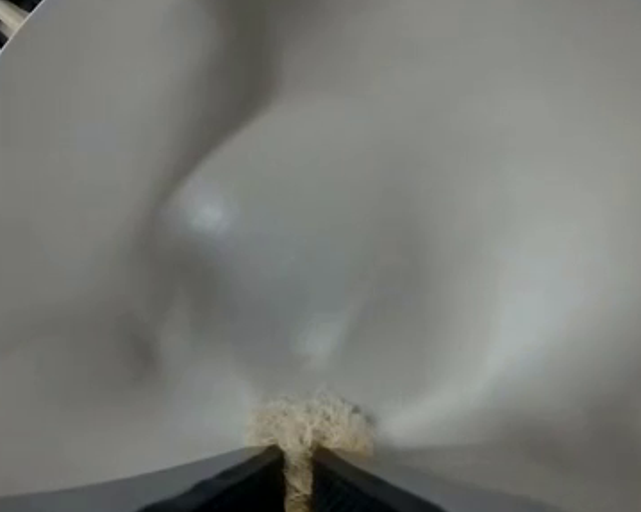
Report the depth value at the surface at (222, 189).
About 140 mm
Tell me how far into the scene the surface at (416, 402) sits, measured from the camera.
About 117 mm
Can you tell how far the surface at (425, 302) is from the camera?
About 127 mm
How far does the surface at (361, 355) lie from the point of view of this shot?
About 123 mm
What's the difference between how far the surface at (252, 323) is and how far the surface at (258, 464) is from the camera?
About 51 mm
Distance from the surface at (66, 334) to the surface at (258, 464)?
About 148 mm
Depth of the surface at (66, 334) from the viewer?
About 123 mm
distance the surface at (222, 189) and the surface at (425, 302)
About 118 mm
